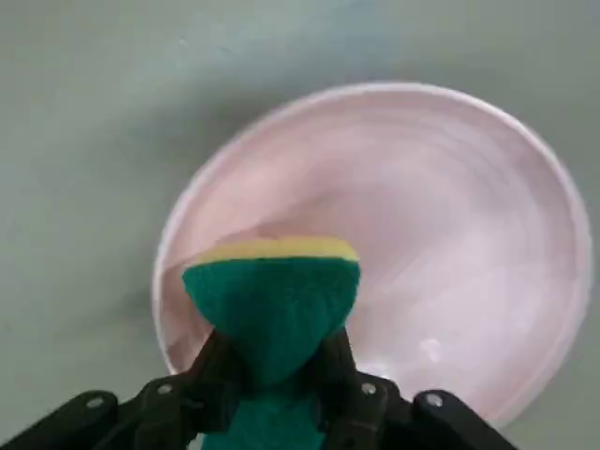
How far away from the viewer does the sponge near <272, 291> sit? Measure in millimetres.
124 millimetres

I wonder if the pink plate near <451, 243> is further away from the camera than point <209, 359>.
yes

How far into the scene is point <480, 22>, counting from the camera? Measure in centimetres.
15.0 centimetres

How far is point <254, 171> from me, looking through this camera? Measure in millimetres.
156 millimetres

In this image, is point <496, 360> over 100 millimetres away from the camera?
yes

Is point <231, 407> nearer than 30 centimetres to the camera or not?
yes

